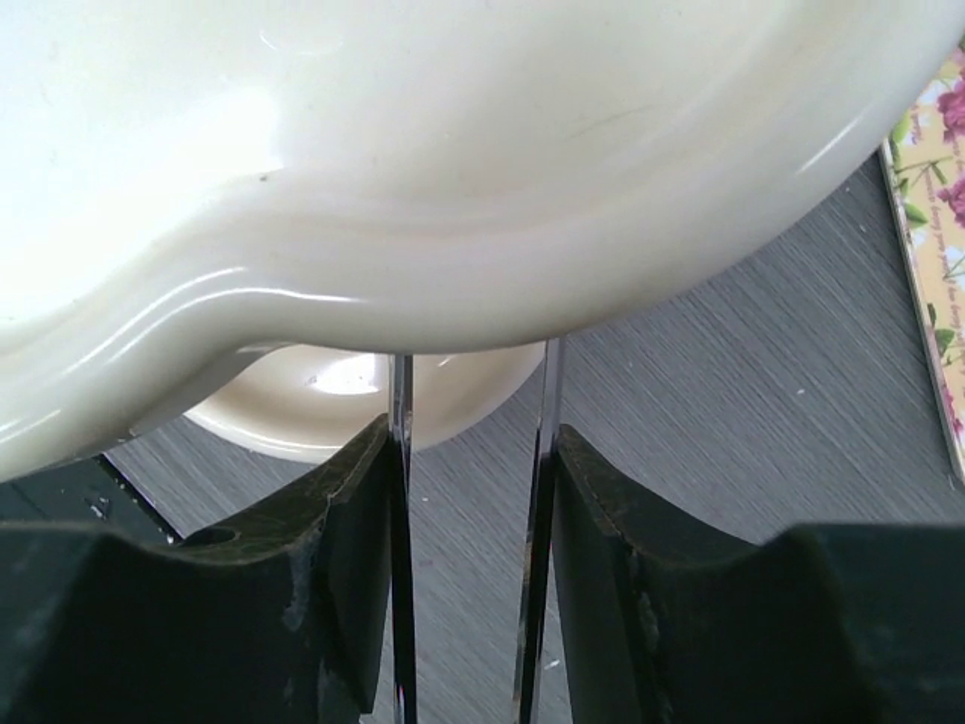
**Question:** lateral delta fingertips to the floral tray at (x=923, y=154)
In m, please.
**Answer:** 0.227 m to the right, approximately.

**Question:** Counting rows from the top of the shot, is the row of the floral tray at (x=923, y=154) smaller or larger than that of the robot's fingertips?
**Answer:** The row number is smaller for the floral tray at (x=923, y=154).

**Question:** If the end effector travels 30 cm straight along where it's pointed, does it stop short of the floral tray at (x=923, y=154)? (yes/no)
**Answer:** No.

